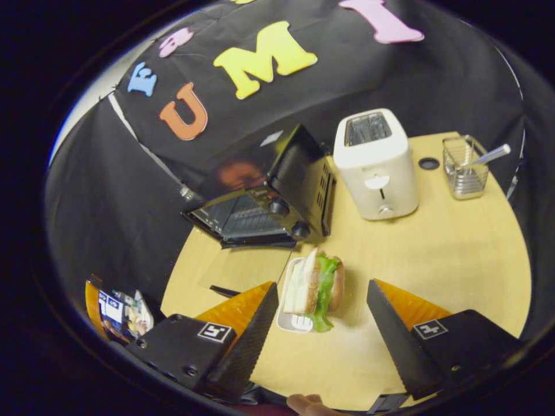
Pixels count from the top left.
### How much distance lies between the oven located at (266, 190) and the surface at (261, 273), point to point? Answer in cm. Write 'absent' for anything that's not in the picture.
23.9 cm

### I'm wondering how far the surface at (434, 312) is from the white toaster located at (376, 167). Answer in cm. Write 'absent' for anything that's not in the picture.
23.1 cm

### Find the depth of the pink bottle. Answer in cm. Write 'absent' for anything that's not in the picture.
absent

### Camera distance of the surface at (280, 173)? Answer in cm.
29.2 cm

